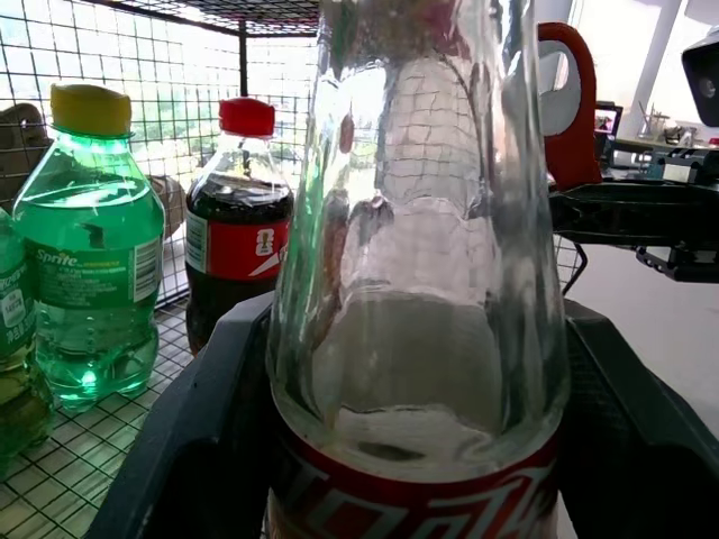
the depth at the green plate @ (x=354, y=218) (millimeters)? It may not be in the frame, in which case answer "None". None
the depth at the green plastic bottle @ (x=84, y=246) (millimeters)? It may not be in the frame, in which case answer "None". 186 millimetres
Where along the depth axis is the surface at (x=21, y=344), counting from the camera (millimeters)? 176 millimetres
